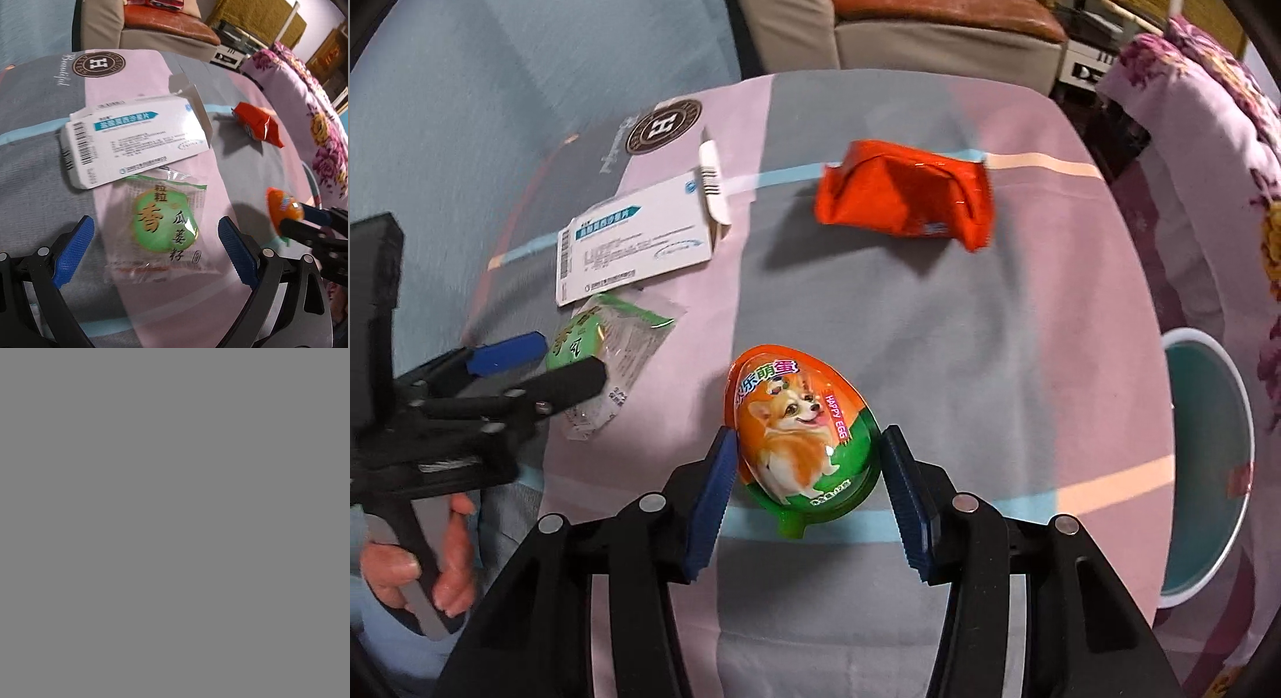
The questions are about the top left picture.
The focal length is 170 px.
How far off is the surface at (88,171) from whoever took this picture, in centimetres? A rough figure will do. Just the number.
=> 12
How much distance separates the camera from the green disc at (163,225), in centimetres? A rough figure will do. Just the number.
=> 10
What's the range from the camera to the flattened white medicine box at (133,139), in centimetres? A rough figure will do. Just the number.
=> 13
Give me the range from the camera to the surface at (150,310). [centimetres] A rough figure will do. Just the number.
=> 10
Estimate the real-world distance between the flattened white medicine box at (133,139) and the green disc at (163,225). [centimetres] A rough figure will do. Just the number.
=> 7
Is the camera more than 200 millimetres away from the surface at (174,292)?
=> no
